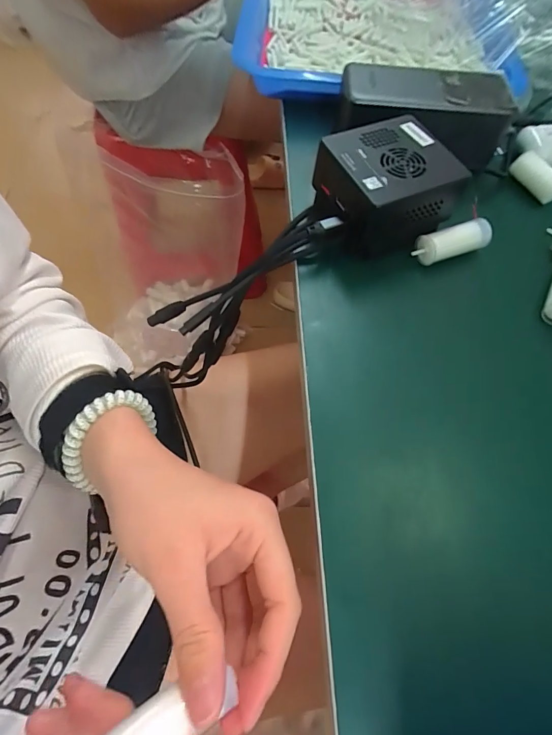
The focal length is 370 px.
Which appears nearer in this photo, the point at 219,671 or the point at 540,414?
the point at 219,671

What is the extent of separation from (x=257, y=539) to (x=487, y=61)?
44.9 centimetres

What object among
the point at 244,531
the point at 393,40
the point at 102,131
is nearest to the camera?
the point at 244,531

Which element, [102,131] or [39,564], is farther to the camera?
[102,131]

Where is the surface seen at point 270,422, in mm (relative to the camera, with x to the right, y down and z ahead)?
(-6, 58, 391)

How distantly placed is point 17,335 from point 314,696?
0.419 meters

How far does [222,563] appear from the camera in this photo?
0.190 meters

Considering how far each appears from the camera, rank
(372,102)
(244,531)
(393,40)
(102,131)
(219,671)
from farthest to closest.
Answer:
(102,131)
(393,40)
(372,102)
(244,531)
(219,671)

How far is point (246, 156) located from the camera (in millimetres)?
1099

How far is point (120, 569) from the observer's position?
30.9 cm

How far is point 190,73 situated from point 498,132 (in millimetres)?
608

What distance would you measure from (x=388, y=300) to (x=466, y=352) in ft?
0.225

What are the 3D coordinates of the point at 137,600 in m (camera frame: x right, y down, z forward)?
(-0.122, 0.206, 0.328)

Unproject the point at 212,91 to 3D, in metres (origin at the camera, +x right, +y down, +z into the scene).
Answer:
(-0.116, -0.503, 0.674)

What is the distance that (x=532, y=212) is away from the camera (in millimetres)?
303

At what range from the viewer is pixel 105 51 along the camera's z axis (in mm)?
583

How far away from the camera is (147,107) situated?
654 mm

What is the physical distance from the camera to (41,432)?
8.52 inches

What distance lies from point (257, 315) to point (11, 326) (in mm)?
875

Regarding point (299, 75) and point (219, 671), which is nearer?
point (219, 671)

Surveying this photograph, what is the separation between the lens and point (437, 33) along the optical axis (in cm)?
38.9

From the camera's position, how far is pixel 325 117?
1.179ft

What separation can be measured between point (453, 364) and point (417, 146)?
6.13 inches
